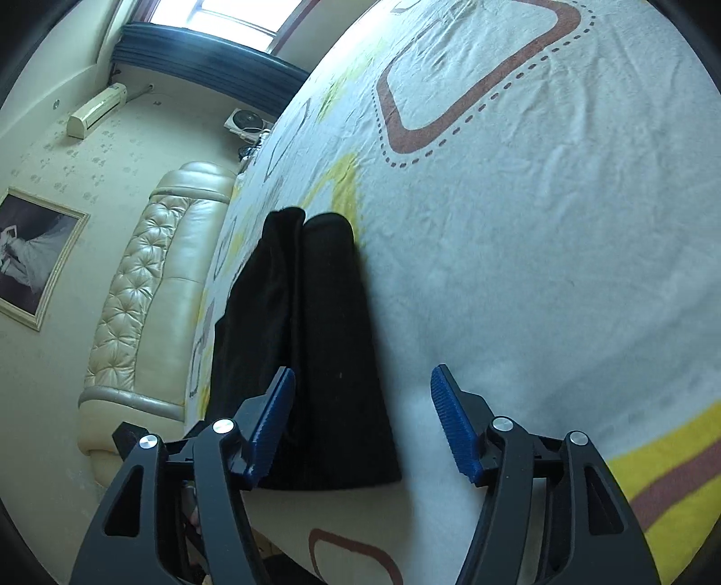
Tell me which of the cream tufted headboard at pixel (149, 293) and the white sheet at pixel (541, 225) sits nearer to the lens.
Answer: white sheet
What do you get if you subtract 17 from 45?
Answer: Subtracting 17 from 45 gives 28.
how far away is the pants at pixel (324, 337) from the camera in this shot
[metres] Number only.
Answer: 0.133
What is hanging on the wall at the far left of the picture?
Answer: It is a framed picture with a light-colored frame.
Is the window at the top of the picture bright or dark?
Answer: Bright
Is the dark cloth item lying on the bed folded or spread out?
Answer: Folded
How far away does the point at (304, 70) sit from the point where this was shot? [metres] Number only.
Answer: 1.967
